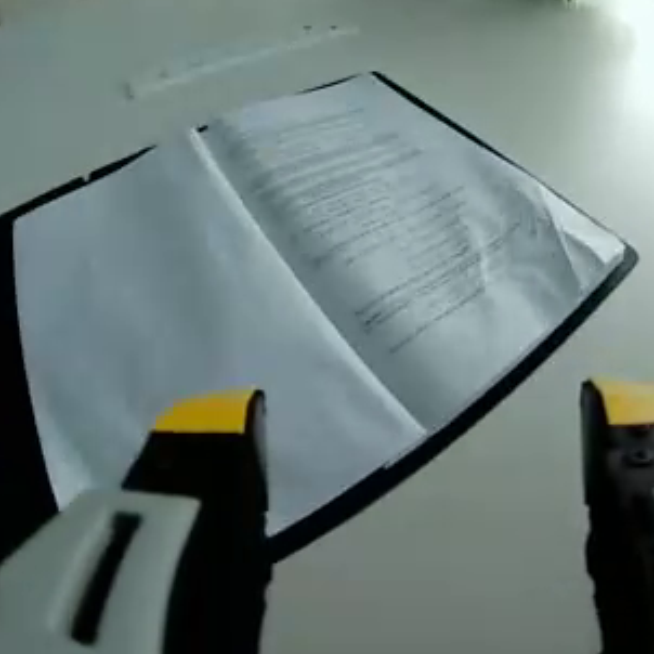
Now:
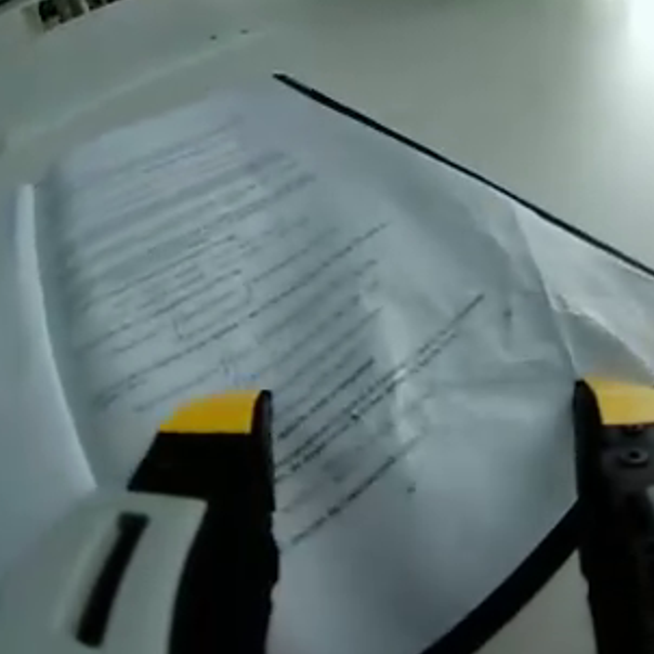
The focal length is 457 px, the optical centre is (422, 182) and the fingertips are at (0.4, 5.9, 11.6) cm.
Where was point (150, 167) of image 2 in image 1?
[306, 131]
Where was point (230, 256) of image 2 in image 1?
[379, 189]
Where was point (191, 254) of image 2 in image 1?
[356, 185]
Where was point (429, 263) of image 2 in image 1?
[493, 207]
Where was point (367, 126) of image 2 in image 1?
[448, 126]
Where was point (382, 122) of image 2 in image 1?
[456, 122]
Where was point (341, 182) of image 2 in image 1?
[440, 158]
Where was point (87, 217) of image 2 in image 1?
[271, 159]
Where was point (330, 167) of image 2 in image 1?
[431, 148]
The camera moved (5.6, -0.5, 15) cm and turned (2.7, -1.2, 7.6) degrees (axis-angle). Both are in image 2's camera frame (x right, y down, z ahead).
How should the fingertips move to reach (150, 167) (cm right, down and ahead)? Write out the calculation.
In image 1: (306, 131)
Lens distortion: too large to triangulate
Estimated depth ≈ 21.6 cm
Right of the camera ≈ -14.7 cm
Down from the camera ≈ -0.8 cm
Offset = (right, down, depth) - fingertips = (-14.7, -0.8, 21.6) - (0.4, 5.9, 11.6) = (-15.1, -6.7, 10.0) cm
Between the fingers? no
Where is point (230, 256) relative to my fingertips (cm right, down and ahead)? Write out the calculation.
In image 1: (379, 189)
Lens distortion: too large to triangulate
Estimated depth ≈ 16.6 cm
Right of the camera ≈ -7.5 cm
Down from the camera ≈ 2.9 cm
Offset = (right, down, depth) - fingertips = (-7.5, 2.9, 16.6) - (0.4, 5.9, 11.6) = (-7.9, -3.0, 5.0) cm
Between the fingers? no
